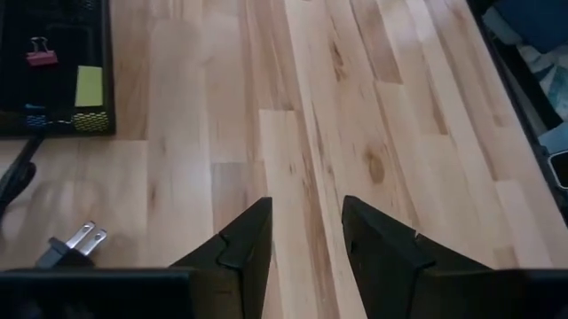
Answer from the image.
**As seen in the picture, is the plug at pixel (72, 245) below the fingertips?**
Yes.

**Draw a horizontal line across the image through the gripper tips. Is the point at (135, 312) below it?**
Yes.

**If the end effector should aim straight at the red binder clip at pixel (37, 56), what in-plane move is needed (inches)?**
7.3 inches to the left, 2.2 inches up.

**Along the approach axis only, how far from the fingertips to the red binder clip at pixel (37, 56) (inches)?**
About 4.6 inches.

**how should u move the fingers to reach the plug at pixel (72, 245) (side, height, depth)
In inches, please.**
5.1 inches to the left, 1.7 inches down, 1.5 inches forward.

